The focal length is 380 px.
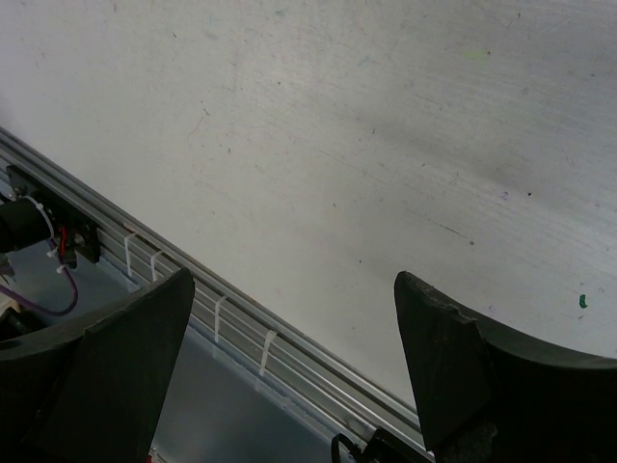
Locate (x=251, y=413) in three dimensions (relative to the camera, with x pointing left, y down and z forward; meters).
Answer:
(0.071, 0.216, 0.461)

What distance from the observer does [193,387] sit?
0.526m

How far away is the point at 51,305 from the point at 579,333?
862 mm

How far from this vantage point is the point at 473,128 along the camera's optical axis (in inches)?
7.49

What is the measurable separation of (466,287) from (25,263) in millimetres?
821

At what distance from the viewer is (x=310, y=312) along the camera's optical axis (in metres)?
0.318

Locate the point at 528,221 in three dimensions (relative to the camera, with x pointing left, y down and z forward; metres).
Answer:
(-0.114, -0.008, 0.194)

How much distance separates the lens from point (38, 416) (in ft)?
0.216

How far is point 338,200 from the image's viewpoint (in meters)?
0.254

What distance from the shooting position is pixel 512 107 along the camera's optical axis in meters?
0.177

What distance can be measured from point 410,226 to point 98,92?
0.314m

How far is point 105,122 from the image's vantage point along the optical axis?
14.45 inches

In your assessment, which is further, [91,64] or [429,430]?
[91,64]

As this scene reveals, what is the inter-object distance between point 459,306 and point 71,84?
1.383ft

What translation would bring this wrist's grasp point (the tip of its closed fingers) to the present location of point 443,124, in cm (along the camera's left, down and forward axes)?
(-7.7, -7.5, 4.8)

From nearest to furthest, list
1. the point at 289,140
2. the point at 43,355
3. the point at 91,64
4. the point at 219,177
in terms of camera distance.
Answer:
the point at 43,355
the point at 289,140
the point at 219,177
the point at 91,64

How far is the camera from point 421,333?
0.378ft

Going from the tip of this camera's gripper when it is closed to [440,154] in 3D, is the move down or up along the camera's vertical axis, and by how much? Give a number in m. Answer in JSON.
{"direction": "up", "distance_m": 0.061}

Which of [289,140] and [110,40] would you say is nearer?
[289,140]

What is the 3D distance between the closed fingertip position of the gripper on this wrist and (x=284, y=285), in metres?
0.174

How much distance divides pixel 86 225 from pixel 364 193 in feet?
1.299

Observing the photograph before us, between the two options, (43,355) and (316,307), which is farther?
(316,307)

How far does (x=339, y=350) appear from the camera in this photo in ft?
1.046

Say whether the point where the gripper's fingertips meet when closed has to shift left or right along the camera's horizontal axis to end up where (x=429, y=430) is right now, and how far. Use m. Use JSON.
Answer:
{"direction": "right", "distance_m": 0.041}

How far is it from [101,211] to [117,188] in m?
0.069

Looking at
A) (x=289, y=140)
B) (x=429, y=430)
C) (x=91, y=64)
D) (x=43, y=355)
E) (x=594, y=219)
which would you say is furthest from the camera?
(x=91, y=64)

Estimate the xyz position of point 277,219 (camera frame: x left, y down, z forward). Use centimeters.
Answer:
(2.5, -1.4, 29.4)
